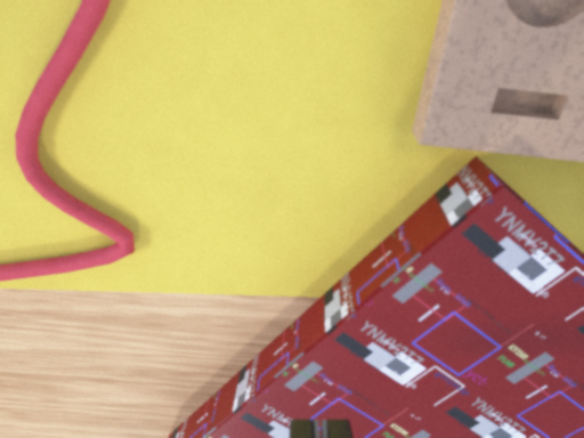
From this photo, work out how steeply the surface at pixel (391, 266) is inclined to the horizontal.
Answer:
89 deg.
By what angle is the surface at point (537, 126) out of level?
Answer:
0 deg.
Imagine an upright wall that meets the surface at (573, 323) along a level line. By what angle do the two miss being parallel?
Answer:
90 deg.
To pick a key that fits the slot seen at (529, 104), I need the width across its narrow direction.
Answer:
0.7 cm.
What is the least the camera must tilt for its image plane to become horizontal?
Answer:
29 deg.
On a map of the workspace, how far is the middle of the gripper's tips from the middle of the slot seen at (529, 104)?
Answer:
10.1 cm.
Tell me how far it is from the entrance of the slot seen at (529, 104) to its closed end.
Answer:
0.6 cm.
